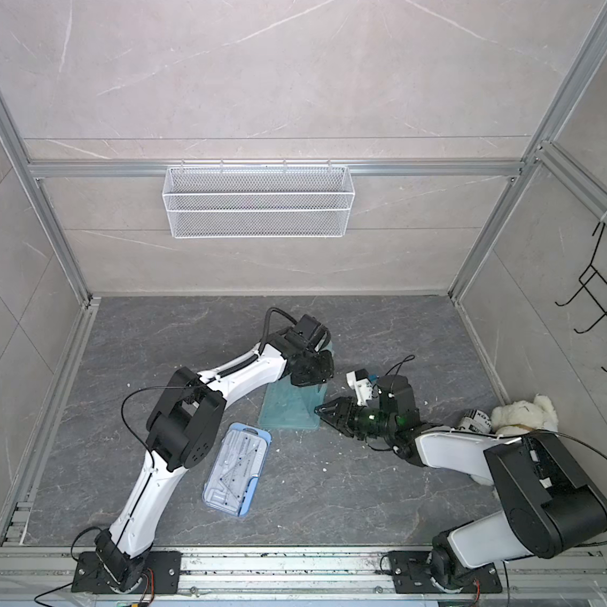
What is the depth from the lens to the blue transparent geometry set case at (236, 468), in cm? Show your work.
Opposite edges: (220, 510), (253, 425)
Physical size ≈ 20.2 cm
Apparent size = √((253 - 220)² + (510 - 425)²) = 91 px
Focal length ≈ 390 px
Distance = focal length × physical size / apparent size = 390 × 20.2 / 91 = 86.6 cm
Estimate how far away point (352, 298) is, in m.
1.224
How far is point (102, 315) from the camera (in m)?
1.189
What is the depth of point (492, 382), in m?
1.081
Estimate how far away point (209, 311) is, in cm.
119.3
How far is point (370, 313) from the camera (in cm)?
118.9
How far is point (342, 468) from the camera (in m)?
0.885
